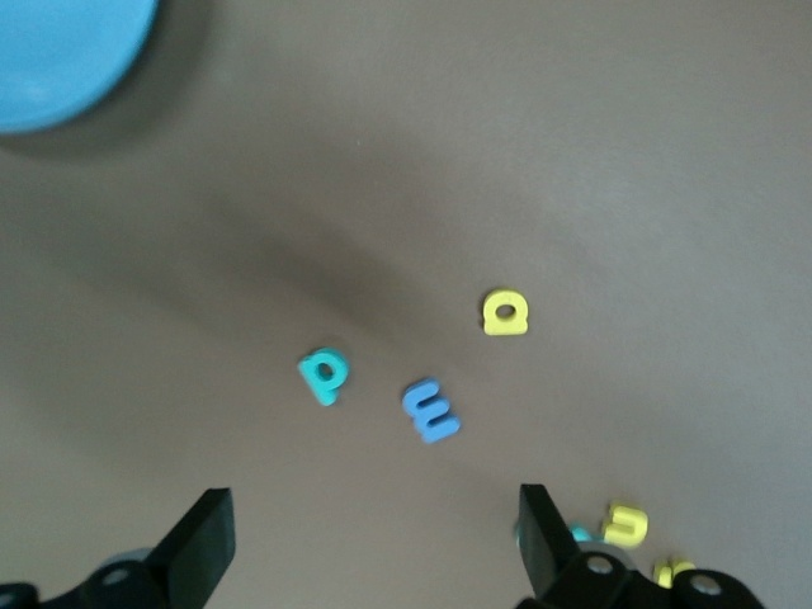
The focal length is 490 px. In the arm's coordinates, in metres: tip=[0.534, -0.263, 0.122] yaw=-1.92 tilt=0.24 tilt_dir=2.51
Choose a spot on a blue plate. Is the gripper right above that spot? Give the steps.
Blue plate: pixel (66, 50)
Where the gripper would land: (407, 345)
Error right in the picture ≈ -0.169 m
Error up in the picture ≈ 0.161 m
Picture right, in the arm's axes = (cos(yaw), sin(yaw)) = (cos(-1.92), sin(-1.92)) = (-0.342, -0.940)
Picture up, in the arm's axes = (-sin(yaw), cos(yaw)) = (0.940, -0.342)
Move = error right * picture right + error up * picture up = -0.169 * (-0.342, -0.940) + 0.161 * (0.940, -0.342) = (0.209, 0.104) m
New position = tip + move = (0.534, -0.263) + (0.209, 0.104) = (0.743, -0.159) m
Length of the move = sqrt(0.209^2 + 0.104^2) = 0.233 m
Lined up (within 0.02 m)? 0.233 >= 0.02, so no
